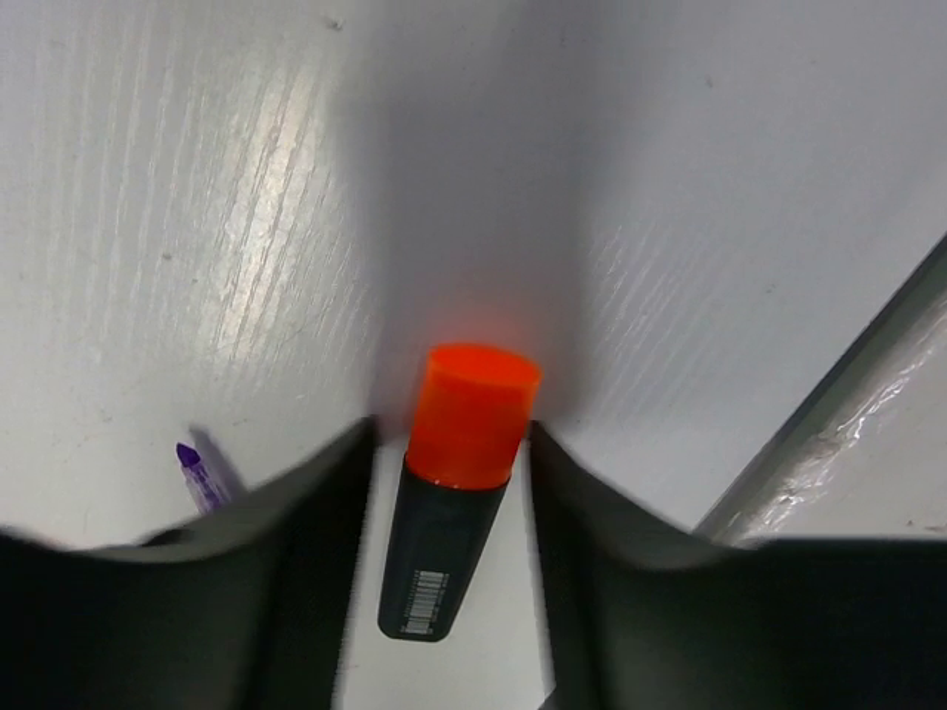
[request] Is a leftward sweep from the image centre the one that risks meeting the purple highlighter at 204,487?
Options: yes | no
[reply] yes
[request] Would a leftward swipe starting at the purple highlighter at 204,487, as seen by the camera, head toward the orange-capped black plastic highlighter at 478,391?
Options: no | yes
[reply] no
